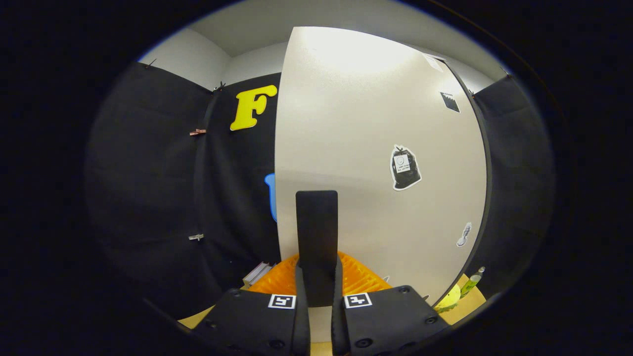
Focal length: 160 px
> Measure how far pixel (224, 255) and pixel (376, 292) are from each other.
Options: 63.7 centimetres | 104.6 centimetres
104.6 centimetres
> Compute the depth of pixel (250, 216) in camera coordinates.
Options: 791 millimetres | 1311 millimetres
791 millimetres
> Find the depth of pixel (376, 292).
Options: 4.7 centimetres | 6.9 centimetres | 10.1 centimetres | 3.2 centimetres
6.9 centimetres
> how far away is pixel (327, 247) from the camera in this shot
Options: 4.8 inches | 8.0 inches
4.8 inches
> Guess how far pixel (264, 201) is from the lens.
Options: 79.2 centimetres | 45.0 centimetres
79.2 centimetres
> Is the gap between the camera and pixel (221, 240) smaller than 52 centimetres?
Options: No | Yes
No
